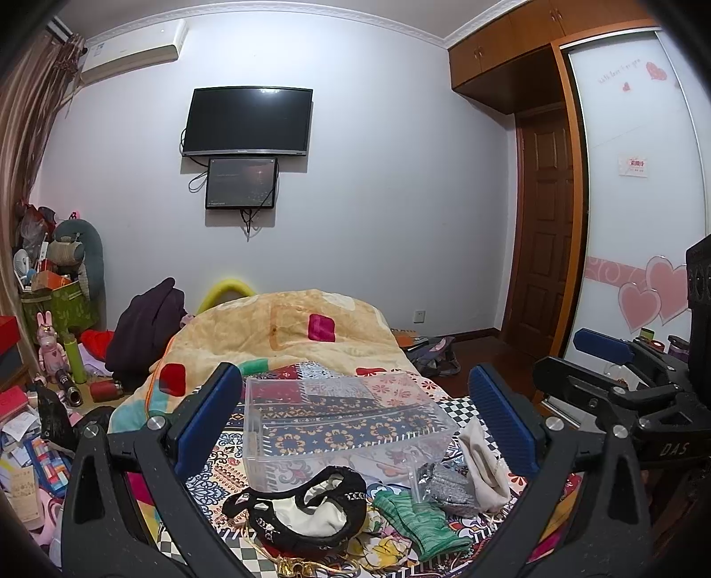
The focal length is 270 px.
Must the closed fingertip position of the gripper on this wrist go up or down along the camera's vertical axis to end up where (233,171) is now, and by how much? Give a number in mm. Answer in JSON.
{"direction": "up", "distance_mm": 659}

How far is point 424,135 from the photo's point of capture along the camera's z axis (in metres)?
1.657

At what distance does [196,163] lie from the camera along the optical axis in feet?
4.122

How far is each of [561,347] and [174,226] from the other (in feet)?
7.094

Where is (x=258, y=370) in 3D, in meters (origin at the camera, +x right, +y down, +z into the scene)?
(-0.223, 0.191, 0.581)

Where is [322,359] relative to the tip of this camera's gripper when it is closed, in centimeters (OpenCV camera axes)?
(-8.6, 15.1, 55.0)

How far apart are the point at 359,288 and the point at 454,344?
0.967 meters

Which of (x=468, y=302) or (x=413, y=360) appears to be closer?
(x=413, y=360)

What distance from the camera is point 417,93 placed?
1564 millimetres

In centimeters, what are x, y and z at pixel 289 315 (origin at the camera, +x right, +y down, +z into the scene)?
(-20.1, 8.6, 80.4)

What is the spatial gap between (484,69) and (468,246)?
1.375 metres

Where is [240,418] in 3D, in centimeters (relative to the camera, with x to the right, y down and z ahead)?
(-18.2, 20.7, 36.8)

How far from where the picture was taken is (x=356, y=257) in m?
1.708

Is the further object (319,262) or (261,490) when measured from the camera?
(319,262)

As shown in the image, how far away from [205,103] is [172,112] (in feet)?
0.839

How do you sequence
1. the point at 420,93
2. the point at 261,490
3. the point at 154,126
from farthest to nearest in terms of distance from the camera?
the point at 420,93 > the point at 154,126 > the point at 261,490

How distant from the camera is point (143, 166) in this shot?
1.132m

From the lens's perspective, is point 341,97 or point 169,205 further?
point 341,97

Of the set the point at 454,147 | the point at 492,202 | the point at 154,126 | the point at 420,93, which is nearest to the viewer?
the point at 154,126

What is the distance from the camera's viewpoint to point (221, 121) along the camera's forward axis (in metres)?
1.173

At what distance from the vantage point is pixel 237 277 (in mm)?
1498

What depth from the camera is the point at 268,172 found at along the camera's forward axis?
1.342m

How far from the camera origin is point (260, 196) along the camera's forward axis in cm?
136.1

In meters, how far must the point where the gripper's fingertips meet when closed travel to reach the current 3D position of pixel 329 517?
0.161

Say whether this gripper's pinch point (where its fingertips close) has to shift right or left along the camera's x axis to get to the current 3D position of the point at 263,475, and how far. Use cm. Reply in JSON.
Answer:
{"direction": "left", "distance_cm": 9.6}

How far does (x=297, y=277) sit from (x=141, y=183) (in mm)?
1156

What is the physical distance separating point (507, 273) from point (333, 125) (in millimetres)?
1836
